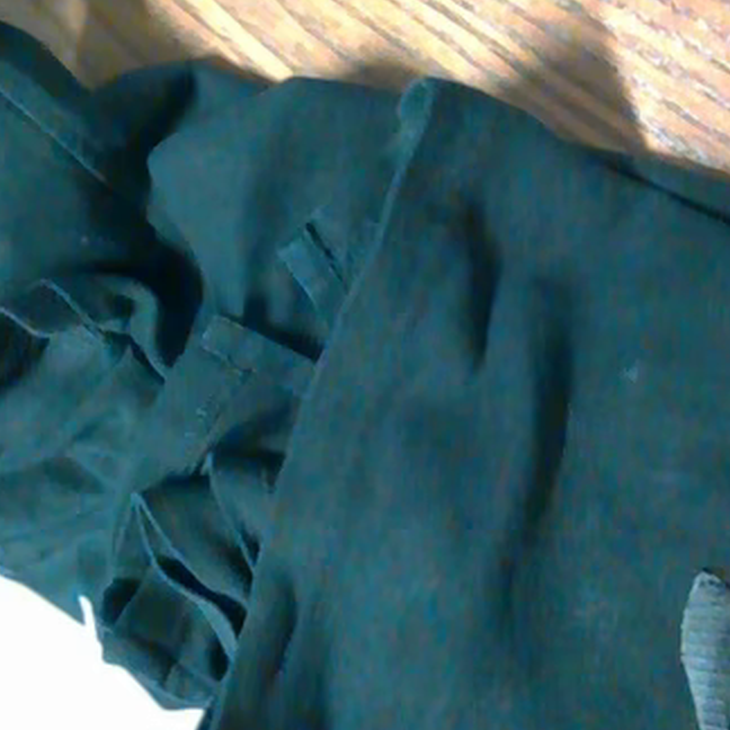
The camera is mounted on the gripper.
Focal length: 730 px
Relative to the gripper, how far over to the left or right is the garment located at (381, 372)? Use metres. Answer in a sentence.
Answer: My estimate is 0.016 m right.
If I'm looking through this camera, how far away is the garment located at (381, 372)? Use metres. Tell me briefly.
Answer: Approximately 0.202 m.
